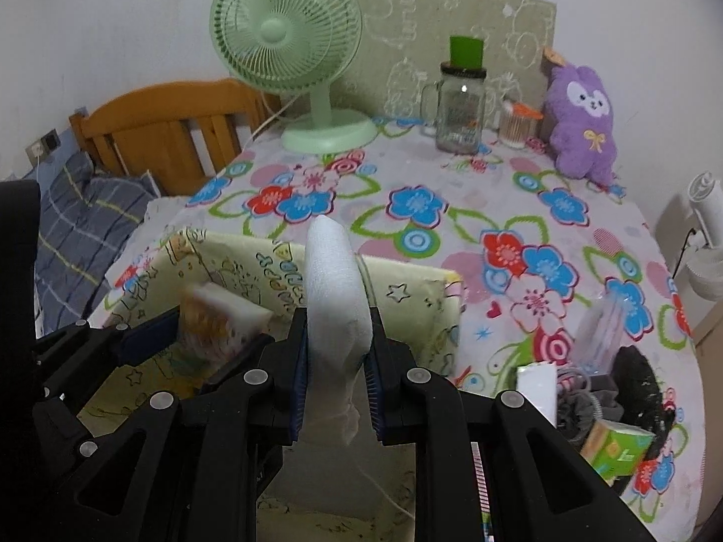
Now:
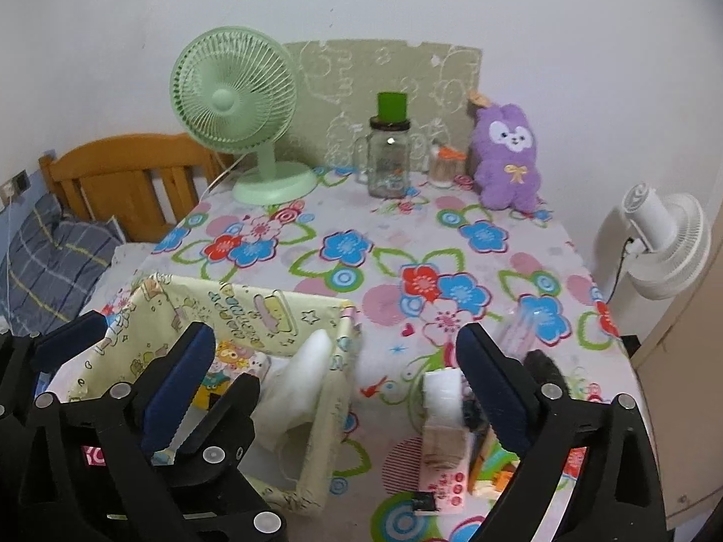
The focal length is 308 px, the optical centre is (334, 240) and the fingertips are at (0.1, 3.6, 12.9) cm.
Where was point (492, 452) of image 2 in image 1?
[593, 468]
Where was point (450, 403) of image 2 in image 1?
[548, 407]
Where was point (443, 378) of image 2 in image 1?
[539, 375]
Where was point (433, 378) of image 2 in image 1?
[528, 375]
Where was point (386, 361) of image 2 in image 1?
[470, 347]
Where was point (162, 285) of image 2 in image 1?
[194, 243]
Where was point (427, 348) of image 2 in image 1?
[515, 334]
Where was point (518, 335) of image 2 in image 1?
[611, 326]
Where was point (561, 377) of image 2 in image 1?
[654, 381]
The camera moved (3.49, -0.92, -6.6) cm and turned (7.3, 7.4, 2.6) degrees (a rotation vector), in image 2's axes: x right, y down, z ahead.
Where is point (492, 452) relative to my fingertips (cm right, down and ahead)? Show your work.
Match in image 1: (593, 468)
Lens distortion: too large to triangulate
Depth ≈ 16.4 cm
Right of the camera ≈ 11.6 cm
Down from the camera ≈ 15.7 cm
Offset = (right, down, depth) - fingertips = (11.6, 15.7, 16.4) - (0.1, 3.6, 12.9) = (11.5, 12.1, 3.5) cm
If I closed now, would that point be between the fingertips? no
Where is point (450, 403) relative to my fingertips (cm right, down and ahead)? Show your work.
Match in image 1: (548, 407)
Lens distortion: too large to triangulate
Depth ≈ 22.0 cm
Right of the camera ≈ 9.8 cm
Down from the camera ≈ 13.8 cm
Offset = (right, down, depth) - fingertips = (9.8, 13.8, 22.0) - (0.1, 3.6, 12.9) = (9.7, 10.2, 9.1) cm
If I closed now, would that point be between the fingertips? no
